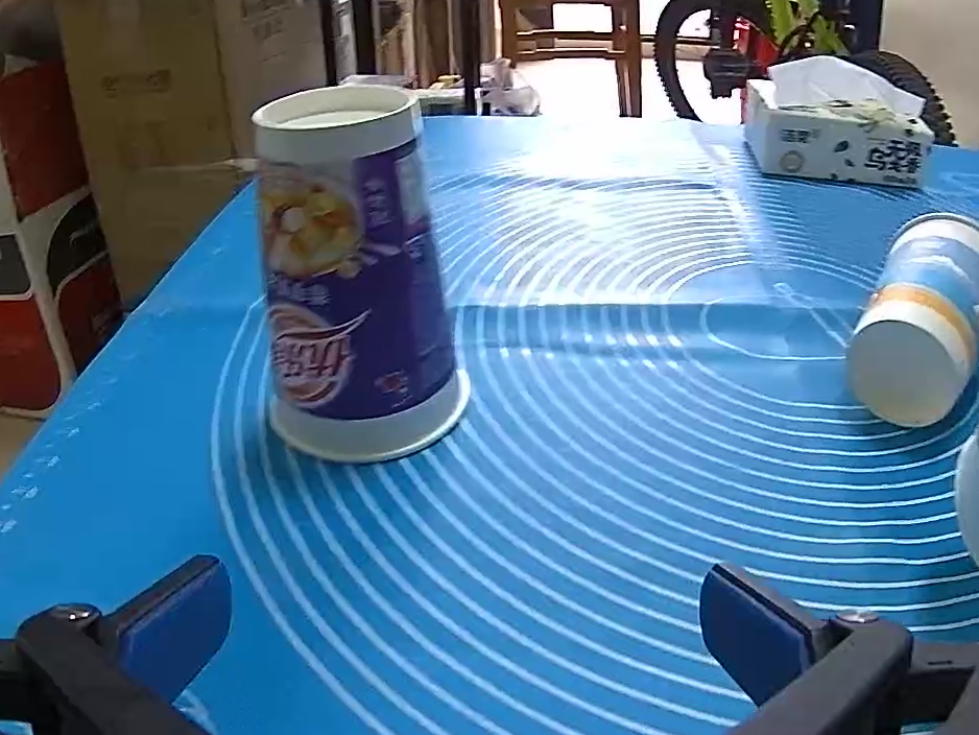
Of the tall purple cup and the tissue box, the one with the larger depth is the tissue box.
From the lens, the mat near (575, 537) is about 0.254 m away.
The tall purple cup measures 0.062 m across.
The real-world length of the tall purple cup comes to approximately 0.138 m.
